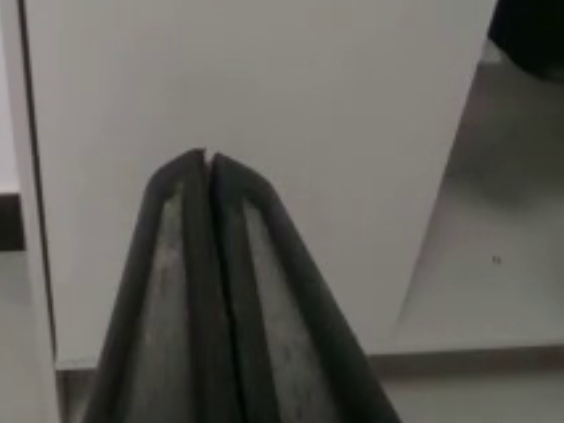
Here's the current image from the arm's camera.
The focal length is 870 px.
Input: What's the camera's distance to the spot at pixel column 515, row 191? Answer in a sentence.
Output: The z-distance from the camera to the spot at pixel column 515, row 191 is 82.2 centimetres.
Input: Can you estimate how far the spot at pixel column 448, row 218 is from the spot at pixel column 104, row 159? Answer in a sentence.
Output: distance from the spot at pixel column 104, row 159 to the spot at pixel column 448, row 218 is roughly 38.4 centimetres
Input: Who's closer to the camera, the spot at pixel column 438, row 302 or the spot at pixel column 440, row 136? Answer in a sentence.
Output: When the spot at pixel column 438, row 302 and the spot at pixel column 440, row 136 are compared by distance to the camera, the closer is the spot at pixel column 440, row 136.
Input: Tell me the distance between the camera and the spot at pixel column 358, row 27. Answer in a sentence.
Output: The estimated depth of the spot at pixel column 358, row 27 from the camera is 47.4 centimetres.
